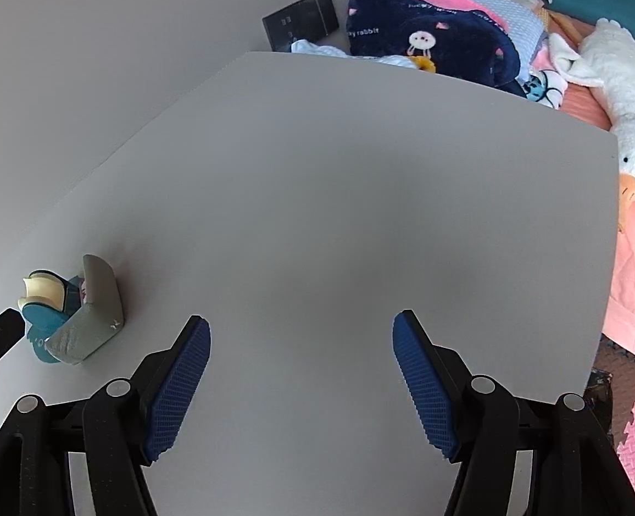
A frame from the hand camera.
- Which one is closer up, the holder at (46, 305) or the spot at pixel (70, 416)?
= spot at pixel (70, 416)
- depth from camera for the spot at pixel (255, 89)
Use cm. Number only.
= 35.1
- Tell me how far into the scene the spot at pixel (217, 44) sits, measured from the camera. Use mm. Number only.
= 390
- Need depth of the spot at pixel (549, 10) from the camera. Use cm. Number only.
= 91.9
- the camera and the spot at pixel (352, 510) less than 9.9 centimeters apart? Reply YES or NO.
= NO
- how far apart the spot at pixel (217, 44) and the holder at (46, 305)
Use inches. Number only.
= 15.7
